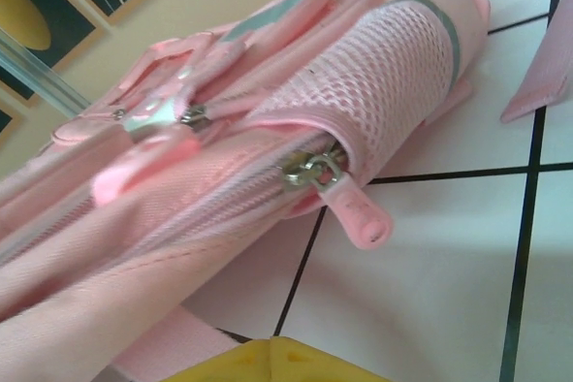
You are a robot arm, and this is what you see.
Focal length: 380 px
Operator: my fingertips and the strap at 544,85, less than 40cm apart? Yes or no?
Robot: Yes
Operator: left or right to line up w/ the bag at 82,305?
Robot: That's left.
